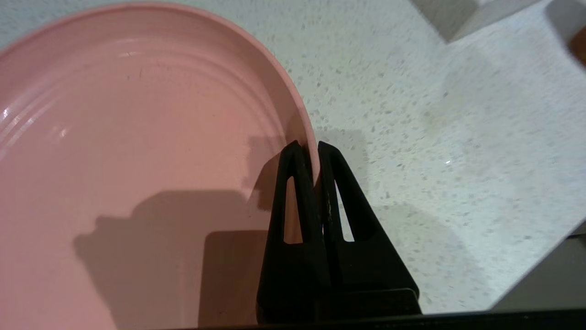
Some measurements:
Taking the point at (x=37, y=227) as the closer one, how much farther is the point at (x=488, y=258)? 35 mm.
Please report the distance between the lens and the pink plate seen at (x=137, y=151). 168 mm.
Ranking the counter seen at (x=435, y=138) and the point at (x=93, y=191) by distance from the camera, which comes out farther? The counter seen at (x=435, y=138).
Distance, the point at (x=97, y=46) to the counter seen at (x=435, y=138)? 223 mm.
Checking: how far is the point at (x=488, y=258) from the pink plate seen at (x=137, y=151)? 223 mm.
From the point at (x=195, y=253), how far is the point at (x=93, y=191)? 67 mm.
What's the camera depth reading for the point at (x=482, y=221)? 195 mm.
